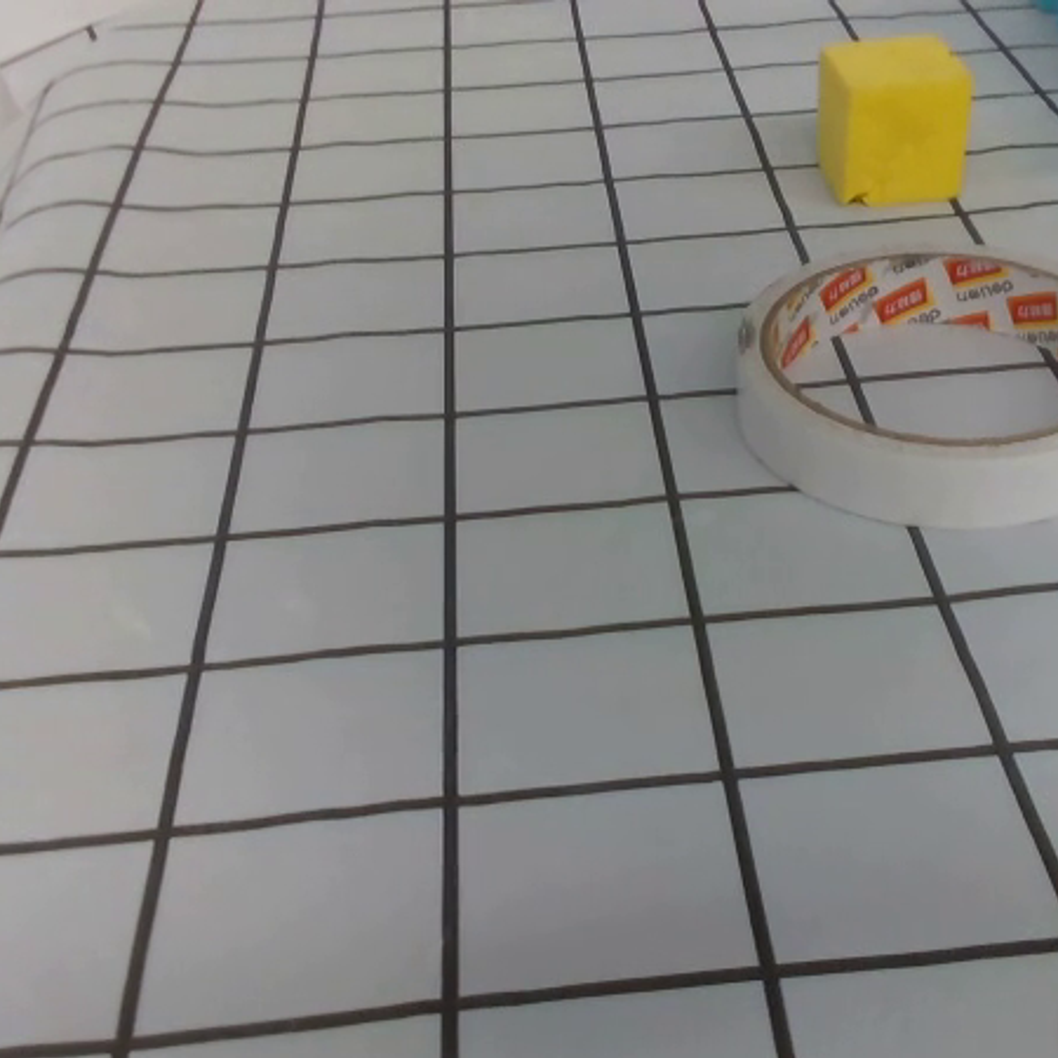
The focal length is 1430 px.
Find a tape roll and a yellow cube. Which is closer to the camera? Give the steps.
Tape roll: pixel (880, 471), depth ≈ 30.9 cm
Yellow cube: pixel (896, 95), depth ≈ 41.4 cm
Depths: 30.9 < 41.4
Closer to the camera: tape roll
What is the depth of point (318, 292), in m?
0.404
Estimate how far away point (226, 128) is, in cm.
49.8
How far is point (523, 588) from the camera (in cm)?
30.1
